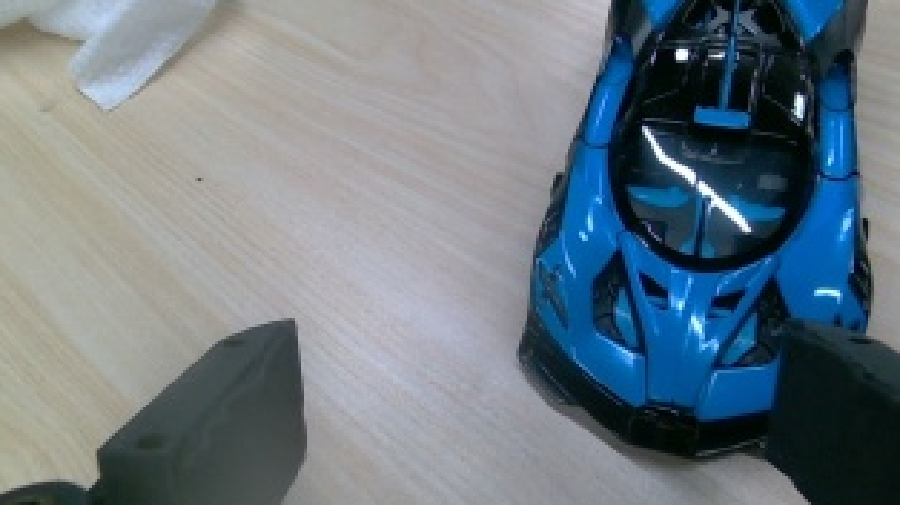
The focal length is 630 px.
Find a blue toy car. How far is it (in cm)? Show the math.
Position in the image: (700, 239)
Endpoints: (550, 211), (859, 214)
Size in pixels = sqrt((859 - 550)^2 + (214 - 211)^2) = 309 px
Physical size ≈ 6.5 cm
Depth = focal length * physical size / size in pixels = 630 * 6.5 / 309 = 13.3 cm
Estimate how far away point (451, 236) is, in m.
0.17
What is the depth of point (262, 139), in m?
0.20
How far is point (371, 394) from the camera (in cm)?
14.4
